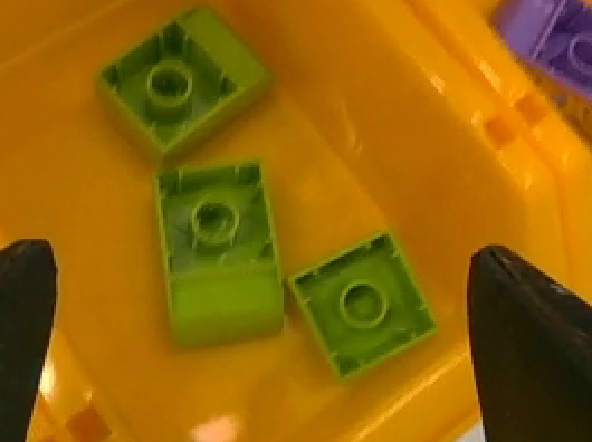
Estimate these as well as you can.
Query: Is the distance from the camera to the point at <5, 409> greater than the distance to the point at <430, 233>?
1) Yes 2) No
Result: 2
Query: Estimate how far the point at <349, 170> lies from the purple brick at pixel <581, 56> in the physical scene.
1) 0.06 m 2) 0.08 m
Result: 2
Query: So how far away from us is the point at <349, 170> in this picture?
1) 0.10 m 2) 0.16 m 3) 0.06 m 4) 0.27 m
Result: 4
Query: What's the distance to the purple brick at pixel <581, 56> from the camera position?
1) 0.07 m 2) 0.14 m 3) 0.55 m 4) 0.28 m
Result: 4
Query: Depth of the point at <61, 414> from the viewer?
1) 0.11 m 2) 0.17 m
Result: 2
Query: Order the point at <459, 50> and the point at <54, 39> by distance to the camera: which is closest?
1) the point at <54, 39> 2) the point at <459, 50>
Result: 2
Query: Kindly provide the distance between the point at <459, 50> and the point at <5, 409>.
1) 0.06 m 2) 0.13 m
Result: 2
